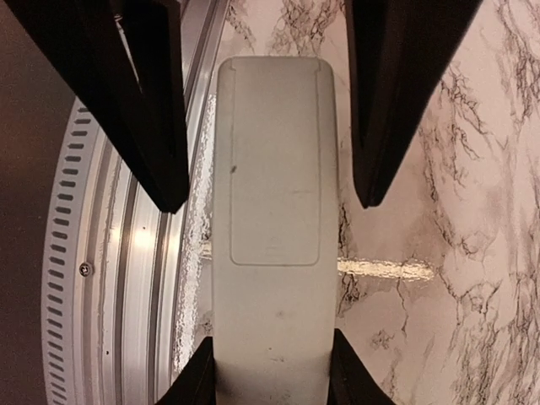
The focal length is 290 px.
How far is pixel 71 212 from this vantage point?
0.199 metres

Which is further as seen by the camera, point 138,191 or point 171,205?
point 138,191

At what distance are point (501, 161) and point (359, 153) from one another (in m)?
0.215

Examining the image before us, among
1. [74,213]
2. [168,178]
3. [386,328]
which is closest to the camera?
[168,178]

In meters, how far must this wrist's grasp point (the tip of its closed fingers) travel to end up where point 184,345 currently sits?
0.117

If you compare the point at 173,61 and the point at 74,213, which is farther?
the point at 74,213

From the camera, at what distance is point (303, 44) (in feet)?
0.691

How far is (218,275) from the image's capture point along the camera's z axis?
77mm

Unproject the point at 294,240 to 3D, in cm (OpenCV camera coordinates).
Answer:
(0.8, 1.1, 7.7)

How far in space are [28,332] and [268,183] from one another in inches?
10.74

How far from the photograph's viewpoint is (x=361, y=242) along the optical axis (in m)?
0.187

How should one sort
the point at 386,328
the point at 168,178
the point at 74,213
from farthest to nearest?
the point at 74,213, the point at 386,328, the point at 168,178

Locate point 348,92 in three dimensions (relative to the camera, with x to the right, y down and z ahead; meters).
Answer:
(0.063, -0.081, 0.202)

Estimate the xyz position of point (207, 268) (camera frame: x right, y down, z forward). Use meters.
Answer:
(-0.038, 0.045, 0.189)

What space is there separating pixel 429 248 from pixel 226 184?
6.79 inches

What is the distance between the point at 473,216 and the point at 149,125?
0.228 m

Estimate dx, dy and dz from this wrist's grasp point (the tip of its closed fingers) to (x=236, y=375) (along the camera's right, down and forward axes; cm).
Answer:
(-1.0, 0.0, -1.9)

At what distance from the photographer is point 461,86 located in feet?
0.660

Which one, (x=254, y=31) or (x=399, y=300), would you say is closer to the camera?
(x=399, y=300)

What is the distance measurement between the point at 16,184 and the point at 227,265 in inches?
10.24

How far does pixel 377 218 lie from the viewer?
0.621 feet

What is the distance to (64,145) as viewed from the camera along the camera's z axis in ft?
0.682

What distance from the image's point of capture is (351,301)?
0.598ft

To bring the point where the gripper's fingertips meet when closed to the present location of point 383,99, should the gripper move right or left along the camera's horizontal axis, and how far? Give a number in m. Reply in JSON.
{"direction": "right", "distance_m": 0.022}

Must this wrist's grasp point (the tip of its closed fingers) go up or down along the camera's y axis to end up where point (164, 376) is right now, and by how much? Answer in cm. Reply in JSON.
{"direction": "down", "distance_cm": 7.8}

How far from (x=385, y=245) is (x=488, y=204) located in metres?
0.102

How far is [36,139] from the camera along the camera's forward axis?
211 mm
